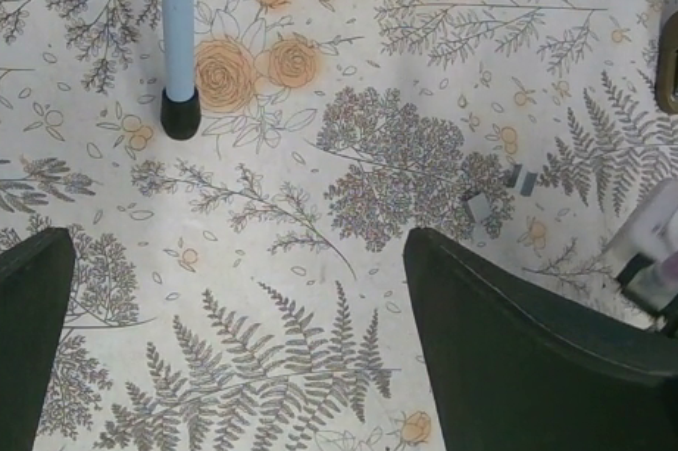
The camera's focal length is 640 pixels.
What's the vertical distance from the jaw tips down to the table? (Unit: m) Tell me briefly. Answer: To bring its tips level with the table, the hand must descend 0.172 meters.
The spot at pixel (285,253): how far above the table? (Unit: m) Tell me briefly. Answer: Measured up from the table, the spot at pixel (285,253) is at 0.000 meters.
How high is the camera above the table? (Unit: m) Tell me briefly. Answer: The lens's height over the table is 0.316 meters.
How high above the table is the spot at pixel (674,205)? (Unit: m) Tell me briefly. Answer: The spot at pixel (674,205) is 0.127 meters above the table.
